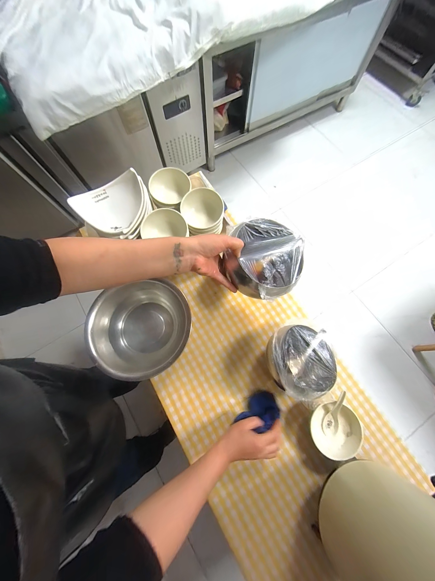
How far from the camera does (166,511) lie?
0.349 metres

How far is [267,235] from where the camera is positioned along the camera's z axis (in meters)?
0.422

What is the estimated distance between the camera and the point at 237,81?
4.225 ft

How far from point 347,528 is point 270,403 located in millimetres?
240

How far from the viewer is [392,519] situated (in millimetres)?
342

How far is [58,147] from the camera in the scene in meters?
1.037

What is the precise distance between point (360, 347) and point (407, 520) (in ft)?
3.851

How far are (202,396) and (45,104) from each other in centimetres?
110.2

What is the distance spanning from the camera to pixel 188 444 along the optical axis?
53.2 centimetres

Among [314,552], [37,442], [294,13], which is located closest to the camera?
[37,442]

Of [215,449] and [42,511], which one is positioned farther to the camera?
[215,449]

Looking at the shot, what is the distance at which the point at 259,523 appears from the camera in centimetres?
49.4

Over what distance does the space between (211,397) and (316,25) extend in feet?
6.820

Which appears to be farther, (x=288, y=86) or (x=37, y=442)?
(x=288, y=86)

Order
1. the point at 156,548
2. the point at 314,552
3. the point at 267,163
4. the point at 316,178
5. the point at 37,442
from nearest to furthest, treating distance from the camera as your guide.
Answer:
the point at 37,442 < the point at 156,548 < the point at 314,552 < the point at 267,163 < the point at 316,178

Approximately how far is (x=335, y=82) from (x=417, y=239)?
1.424 m

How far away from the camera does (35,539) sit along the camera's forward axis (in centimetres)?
16.5

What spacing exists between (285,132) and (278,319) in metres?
2.034

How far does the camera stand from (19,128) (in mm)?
865

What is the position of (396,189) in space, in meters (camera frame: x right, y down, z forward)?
(1.463, -0.824, 1.668)

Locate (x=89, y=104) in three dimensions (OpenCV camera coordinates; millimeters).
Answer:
(-488, -709, 779)

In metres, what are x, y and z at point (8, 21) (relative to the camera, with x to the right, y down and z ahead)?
(-0.826, -1.060, 0.806)

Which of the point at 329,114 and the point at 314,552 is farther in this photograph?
the point at 329,114
